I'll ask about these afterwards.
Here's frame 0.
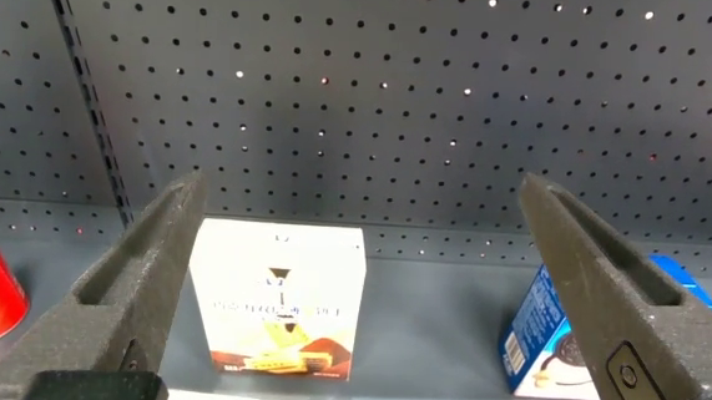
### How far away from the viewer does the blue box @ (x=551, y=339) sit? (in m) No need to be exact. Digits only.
0.33

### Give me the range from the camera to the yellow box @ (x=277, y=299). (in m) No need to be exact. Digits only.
0.29

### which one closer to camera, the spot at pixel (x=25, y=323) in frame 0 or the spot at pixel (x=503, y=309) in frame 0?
spot at pixel (x=25, y=323) in frame 0

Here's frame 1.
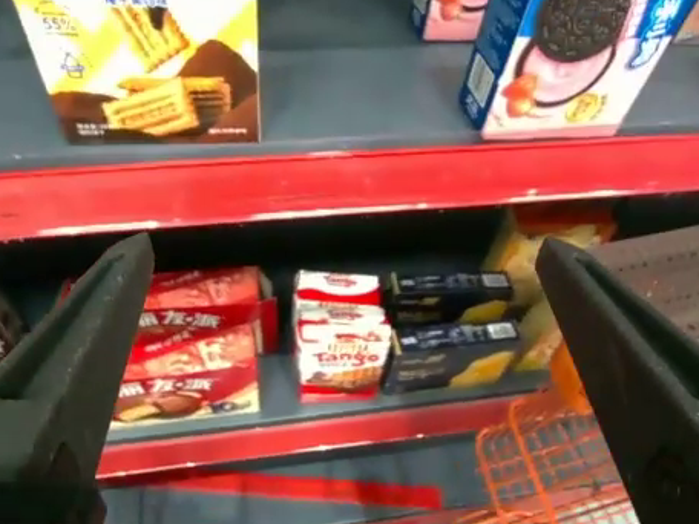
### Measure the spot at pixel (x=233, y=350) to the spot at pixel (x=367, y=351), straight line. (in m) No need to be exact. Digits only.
0.16

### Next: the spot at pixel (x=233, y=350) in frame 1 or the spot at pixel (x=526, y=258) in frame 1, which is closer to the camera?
spot at pixel (x=233, y=350) in frame 1

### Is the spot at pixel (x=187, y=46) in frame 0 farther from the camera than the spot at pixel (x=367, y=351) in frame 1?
No.

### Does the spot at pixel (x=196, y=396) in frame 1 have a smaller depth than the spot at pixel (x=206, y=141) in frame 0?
No.

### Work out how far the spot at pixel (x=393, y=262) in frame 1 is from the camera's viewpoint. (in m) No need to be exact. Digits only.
0.85

